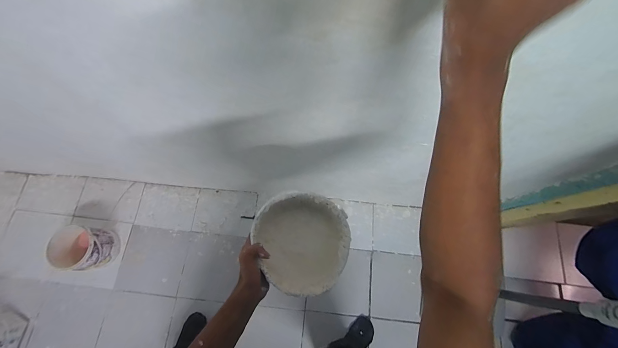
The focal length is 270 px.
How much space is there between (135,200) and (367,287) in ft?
3.861

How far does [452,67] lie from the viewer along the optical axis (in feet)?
0.702

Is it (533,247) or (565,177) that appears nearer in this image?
(565,177)

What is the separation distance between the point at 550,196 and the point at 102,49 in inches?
50.42

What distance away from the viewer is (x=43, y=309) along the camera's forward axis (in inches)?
43.99

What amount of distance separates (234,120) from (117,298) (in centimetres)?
105.7

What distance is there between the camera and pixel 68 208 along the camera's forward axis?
1.300 m

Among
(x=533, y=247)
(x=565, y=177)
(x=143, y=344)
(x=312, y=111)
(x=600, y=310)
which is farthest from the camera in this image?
(x=533, y=247)

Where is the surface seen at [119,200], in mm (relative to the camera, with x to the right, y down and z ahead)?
(-904, 128, 1276)

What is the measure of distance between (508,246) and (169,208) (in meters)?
1.831

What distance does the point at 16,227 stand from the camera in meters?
1.229

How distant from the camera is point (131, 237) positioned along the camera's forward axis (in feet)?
4.063

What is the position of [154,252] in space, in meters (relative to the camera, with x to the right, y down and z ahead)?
(-0.716, 0.364, 1.238)

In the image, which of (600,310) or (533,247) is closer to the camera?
(600,310)

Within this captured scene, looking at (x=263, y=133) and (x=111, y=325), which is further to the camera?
(x=111, y=325)

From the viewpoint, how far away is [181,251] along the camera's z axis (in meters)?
1.242

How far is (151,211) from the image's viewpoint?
1282 mm

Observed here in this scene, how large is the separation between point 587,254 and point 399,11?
119.2cm

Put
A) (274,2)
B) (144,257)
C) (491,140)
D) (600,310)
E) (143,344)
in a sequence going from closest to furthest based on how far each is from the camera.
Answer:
(491,140) → (274,2) → (600,310) → (143,344) → (144,257)

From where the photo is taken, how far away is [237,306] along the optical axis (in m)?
0.450

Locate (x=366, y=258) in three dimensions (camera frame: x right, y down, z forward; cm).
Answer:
(27.3, 40.2, 127.1)

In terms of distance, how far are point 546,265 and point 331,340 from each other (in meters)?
1.117

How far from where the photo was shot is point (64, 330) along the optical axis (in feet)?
3.641
